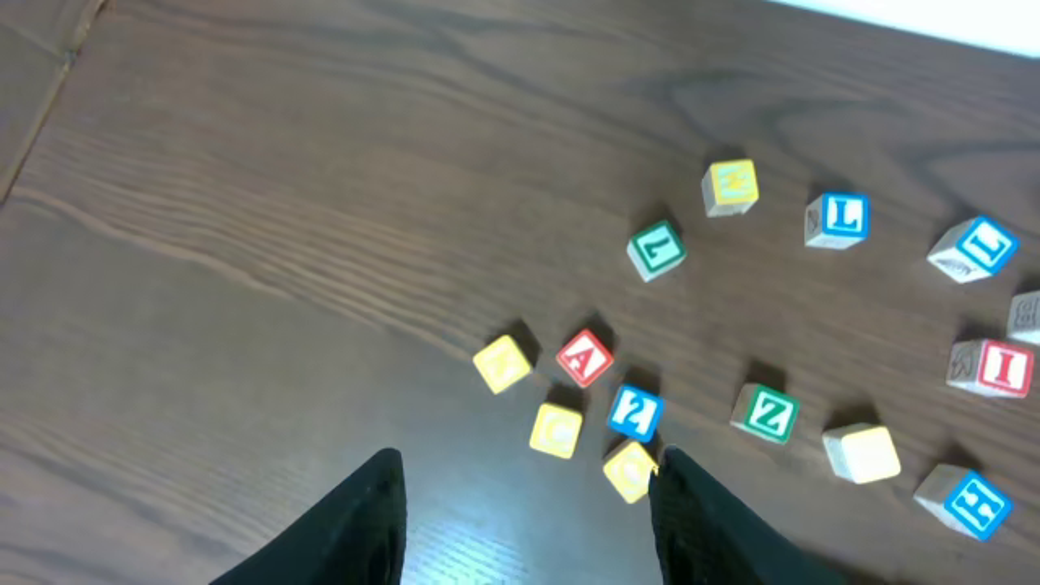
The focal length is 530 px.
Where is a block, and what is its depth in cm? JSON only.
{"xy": [954, 494], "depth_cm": 32.5}
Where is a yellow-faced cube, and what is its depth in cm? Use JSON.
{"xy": [504, 366], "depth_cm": 36.8}
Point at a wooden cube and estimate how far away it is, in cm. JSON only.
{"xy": [857, 444], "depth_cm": 33.6}
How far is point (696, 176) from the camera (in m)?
0.406
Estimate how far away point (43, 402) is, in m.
0.429
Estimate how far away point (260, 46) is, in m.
0.465
